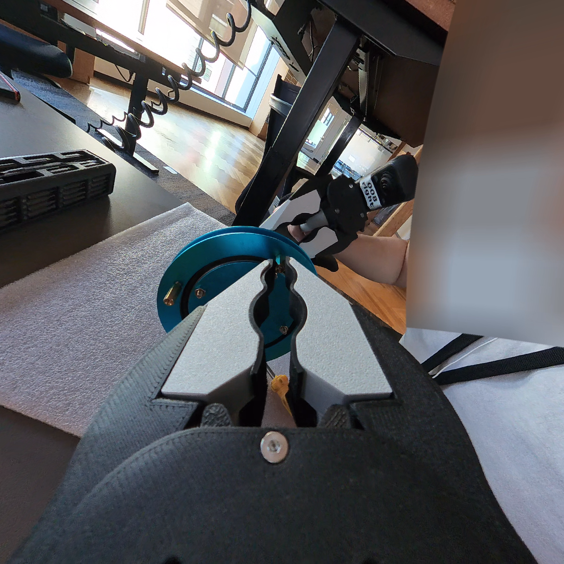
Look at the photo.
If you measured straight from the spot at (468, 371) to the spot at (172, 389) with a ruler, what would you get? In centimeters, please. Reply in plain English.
The distance from the spot at (468, 371) to the spot at (172, 389) is 29.7 centimeters.
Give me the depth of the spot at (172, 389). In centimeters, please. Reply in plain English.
In this image, the depth of the spot at (172, 389) is roughly 6.5 centimeters.
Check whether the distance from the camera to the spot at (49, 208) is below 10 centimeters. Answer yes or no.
No.
